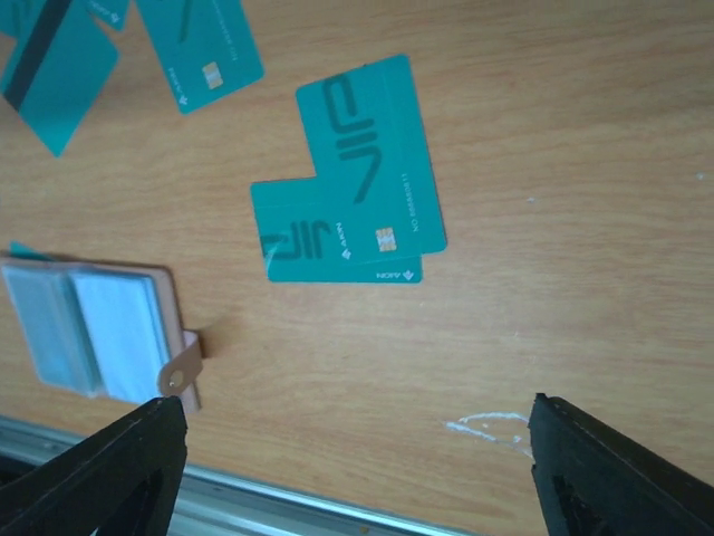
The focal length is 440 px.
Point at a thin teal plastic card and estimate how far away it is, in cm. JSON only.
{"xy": [360, 112], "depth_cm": 19.1}
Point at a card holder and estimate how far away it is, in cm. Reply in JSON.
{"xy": [50, 315], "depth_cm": 29.8}
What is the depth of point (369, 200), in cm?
20.3
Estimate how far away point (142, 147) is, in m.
0.239
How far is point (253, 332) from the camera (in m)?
0.256
